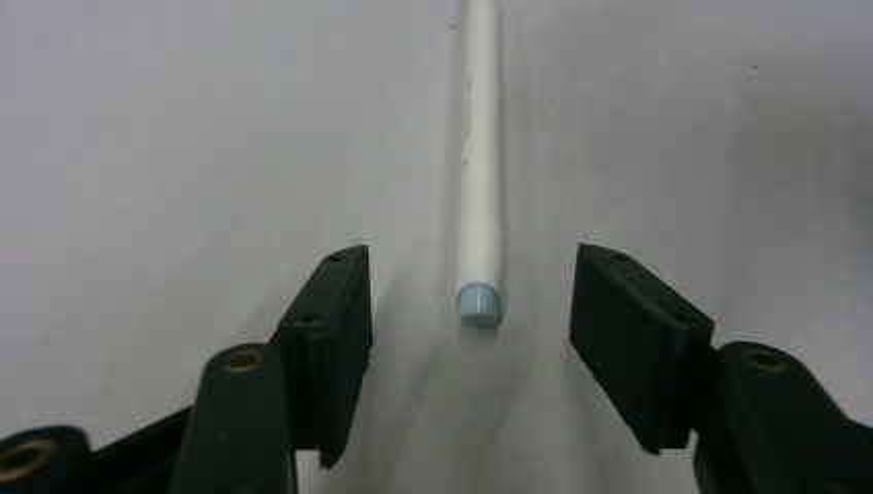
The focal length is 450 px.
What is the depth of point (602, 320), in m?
0.087
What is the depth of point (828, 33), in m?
0.212
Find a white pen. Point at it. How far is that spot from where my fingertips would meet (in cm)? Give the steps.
Where the fingertips would meet: at (474, 276), depth ≈ 11.4 cm
White pen: at (480, 231), depth ≈ 12.4 cm
Ahead = object depth - fingertip depth = 12.4 - 11.4 = 1.0 cm
Right of the fingertips ≈ 0.3 cm
Down from the fingertips ≈ -1.2 cm
Straight-line distance = sqrt(ahead^2 + right^2 + down^2) = sqrt(1.0^2 + 0.3^2 + (-1.2)^2) = 1.6 cm
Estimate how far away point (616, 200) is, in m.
0.150
